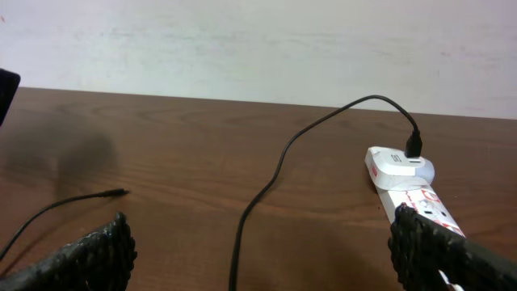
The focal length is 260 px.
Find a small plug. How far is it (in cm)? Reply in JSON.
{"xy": [414, 145], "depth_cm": 32.7}
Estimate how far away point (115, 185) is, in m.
0.363
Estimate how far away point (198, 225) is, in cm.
30.5
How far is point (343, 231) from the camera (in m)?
0.300
